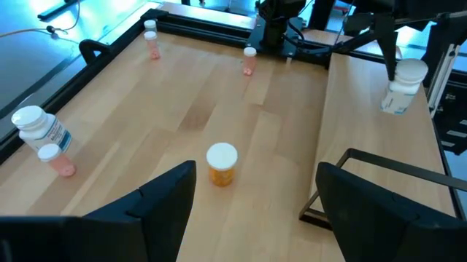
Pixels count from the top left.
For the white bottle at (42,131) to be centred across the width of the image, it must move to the right.
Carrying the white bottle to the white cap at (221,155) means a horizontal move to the right in the frame.
